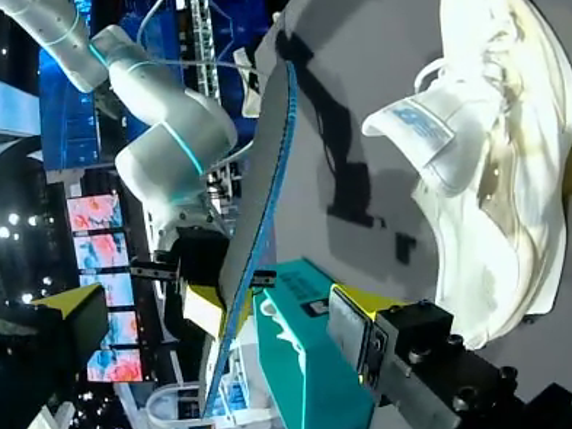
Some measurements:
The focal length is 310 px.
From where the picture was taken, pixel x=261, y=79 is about 902 millimetres away.
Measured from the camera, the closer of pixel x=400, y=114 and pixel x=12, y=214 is pixel x=400, y=114.
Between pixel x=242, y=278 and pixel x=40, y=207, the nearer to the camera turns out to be pixel x=242, y=278.
